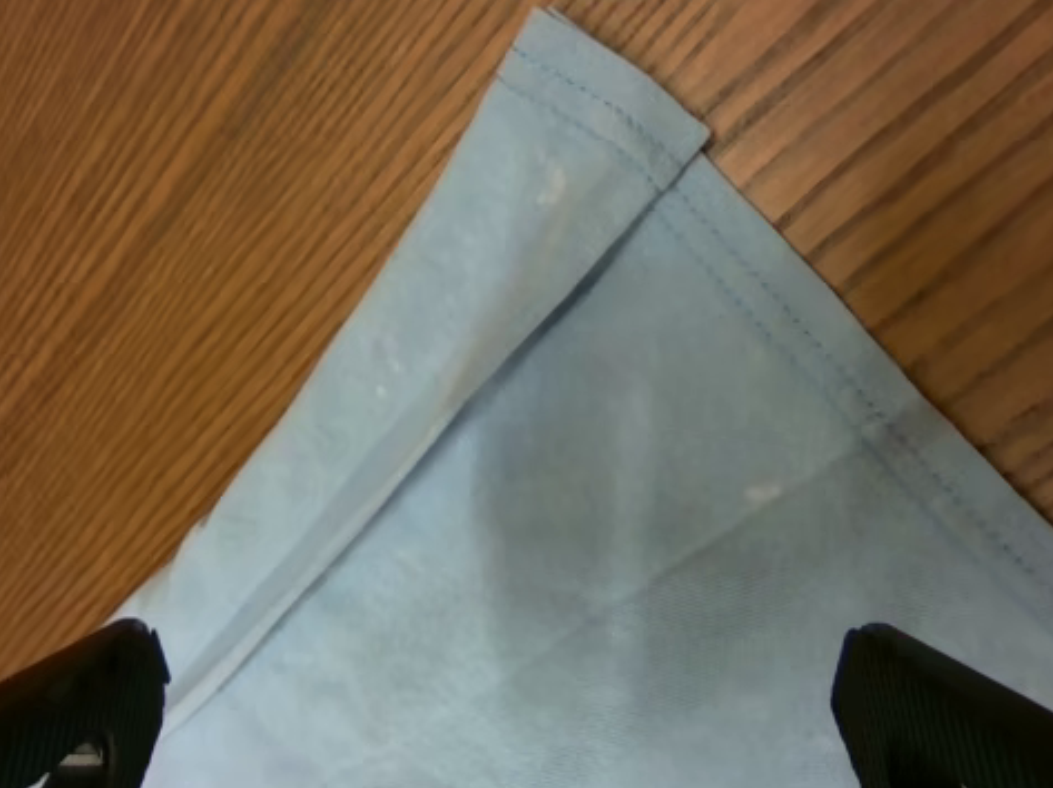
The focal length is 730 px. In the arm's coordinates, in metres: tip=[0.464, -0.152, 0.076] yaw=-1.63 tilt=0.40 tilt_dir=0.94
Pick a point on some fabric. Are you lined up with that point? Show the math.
Fabric: at (606, 477)
Going straight down, the gripper lands at: (616, 477)
Gap right in the picture ≈ -0.002 m
Gap up in the picture ≈ 0.000 m
Picture right, in the arm's axes = (cos(yaw), sin(yaw)) = (cos(-1.63), sin(-1.63)) = (-0.059, -0.998)
Picture up, in the arm's axes = (-sin(yaw), cos(yaw)) = (0.998, -0.059)
Move = gap right × picture right + gap up × picture up = -0.002 × (-0.059, -0.998) + 0.000 × (0.998, -0.059) = (0.000, 0.002) m
Goal = tip + move = (0.464, -0.152) + (0.000, 0.002) = (0.464, -0.150) m
Distance to move = √(0.000² + 0.002²) = 0.002 m
Lined up (within 0.02 m)? 0.002 < 0.02, so yes
